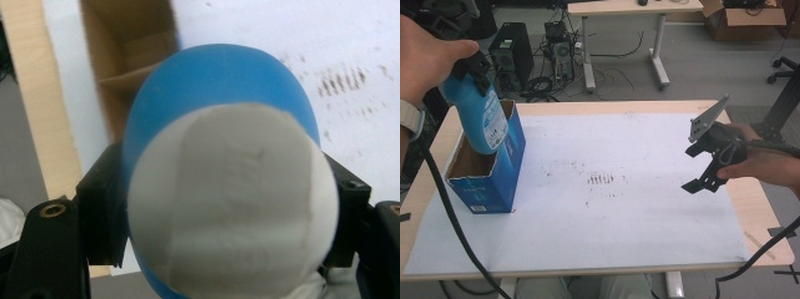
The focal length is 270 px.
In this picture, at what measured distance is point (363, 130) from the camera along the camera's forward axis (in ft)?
1.449

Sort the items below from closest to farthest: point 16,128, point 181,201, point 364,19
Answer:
point 181,201, point 364,19, point 16,128

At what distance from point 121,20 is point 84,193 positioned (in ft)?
1.247

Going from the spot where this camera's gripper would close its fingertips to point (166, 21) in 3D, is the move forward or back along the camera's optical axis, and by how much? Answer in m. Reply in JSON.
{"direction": "forward", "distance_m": 0.307}

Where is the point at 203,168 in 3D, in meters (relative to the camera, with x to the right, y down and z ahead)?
(0.001, 0.004, 0.056)

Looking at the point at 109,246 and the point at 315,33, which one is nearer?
the point at 109,246

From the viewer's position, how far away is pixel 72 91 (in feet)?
1.526

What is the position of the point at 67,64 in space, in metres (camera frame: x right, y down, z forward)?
(-0.234, -0.151, 0.463)

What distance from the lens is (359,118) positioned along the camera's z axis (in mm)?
441

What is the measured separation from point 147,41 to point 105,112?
0.675ft

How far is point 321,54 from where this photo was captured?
437 millimetres

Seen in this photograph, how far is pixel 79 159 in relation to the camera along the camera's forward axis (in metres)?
0.475

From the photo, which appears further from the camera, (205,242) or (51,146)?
(51,146)

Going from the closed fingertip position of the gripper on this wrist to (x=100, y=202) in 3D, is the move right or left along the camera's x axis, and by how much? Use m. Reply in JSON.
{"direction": "left", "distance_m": 0.030}

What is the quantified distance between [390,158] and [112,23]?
18.66 inches

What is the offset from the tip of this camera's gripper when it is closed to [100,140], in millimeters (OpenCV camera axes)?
(-177, -24, 353)

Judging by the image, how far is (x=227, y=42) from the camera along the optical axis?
0.441 meters

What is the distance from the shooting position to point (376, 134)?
44.1cm

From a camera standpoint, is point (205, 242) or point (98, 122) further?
point (98, 122)

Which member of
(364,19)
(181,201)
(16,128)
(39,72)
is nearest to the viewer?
(181,201)

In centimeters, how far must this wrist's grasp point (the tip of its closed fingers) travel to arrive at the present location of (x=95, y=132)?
40.1

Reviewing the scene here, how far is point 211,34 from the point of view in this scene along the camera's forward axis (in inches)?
17.36

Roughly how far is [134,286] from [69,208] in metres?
1.272

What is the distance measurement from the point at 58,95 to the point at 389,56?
55.0 cm

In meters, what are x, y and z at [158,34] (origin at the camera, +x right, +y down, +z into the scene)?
(-0.069, -0.191, 0.444)

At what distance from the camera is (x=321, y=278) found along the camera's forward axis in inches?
25.19

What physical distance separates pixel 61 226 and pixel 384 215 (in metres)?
0.079
